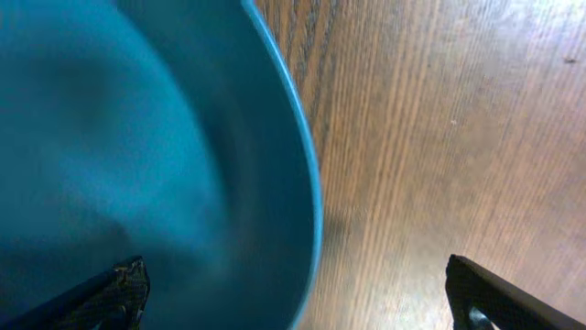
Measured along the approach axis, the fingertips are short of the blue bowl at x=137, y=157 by 1.5 inches.
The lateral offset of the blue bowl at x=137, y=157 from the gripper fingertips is 2.4 inches to the left.
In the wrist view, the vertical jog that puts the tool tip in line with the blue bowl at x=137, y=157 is 0.9 inches up.
